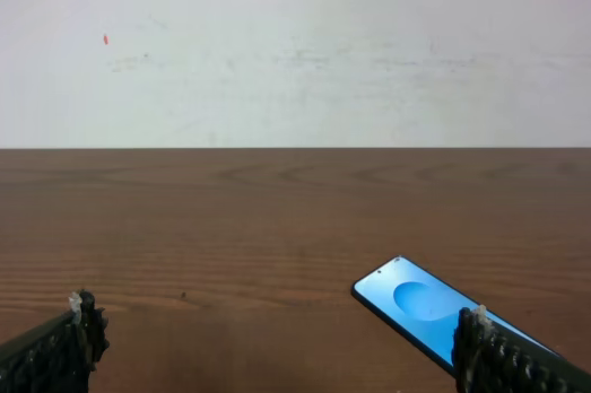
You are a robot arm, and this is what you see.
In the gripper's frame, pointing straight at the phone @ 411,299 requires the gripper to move down.
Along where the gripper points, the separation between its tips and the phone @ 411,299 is 177 mm.
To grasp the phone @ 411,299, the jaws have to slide right.
